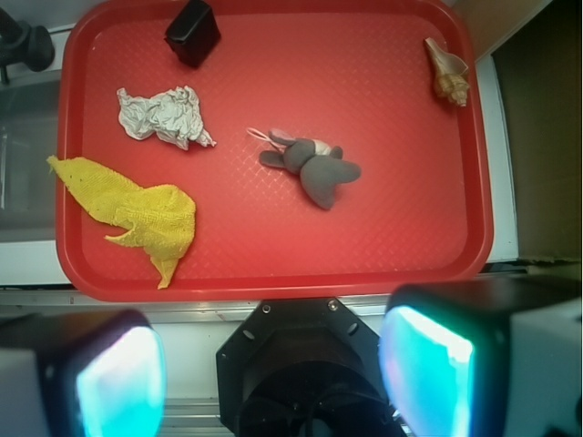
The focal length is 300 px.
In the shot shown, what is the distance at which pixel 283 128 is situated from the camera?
28.6cm

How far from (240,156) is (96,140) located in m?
0.140

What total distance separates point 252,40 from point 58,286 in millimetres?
306

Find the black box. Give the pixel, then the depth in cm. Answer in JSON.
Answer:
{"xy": [192, 31], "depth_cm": 25.0}

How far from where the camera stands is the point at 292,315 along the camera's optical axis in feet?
0.855

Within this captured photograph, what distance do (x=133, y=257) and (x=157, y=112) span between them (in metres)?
0.132

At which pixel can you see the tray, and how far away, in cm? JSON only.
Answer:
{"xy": [401, 119], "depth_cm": 29.1}

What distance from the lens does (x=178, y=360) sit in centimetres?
27.2

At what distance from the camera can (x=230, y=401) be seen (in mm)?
250

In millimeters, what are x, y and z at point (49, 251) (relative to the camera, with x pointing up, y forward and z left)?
(-28, 277, 220)

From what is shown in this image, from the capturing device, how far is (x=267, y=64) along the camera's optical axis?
290 mm

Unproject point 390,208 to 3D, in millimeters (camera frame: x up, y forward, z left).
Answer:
(14, 285, -108)

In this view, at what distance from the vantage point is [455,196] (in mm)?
288

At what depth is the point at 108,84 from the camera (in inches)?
11.20

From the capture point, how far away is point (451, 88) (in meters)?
0.274

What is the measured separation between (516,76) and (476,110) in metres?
0.063
